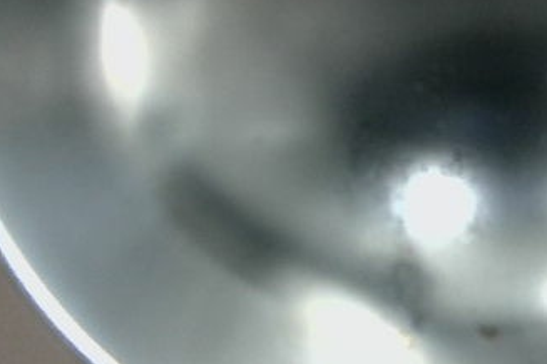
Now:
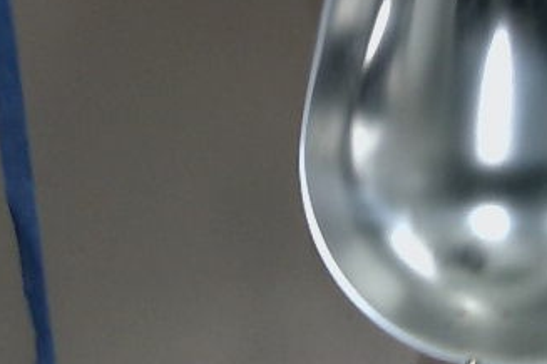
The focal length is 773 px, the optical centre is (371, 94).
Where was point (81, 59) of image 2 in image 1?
out of view
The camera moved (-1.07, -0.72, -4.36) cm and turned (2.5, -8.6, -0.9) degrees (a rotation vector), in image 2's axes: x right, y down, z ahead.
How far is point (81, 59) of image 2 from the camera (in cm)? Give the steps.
Match in image 1: out of view, so can't triangulate
Depth ≈ 22.6 cm
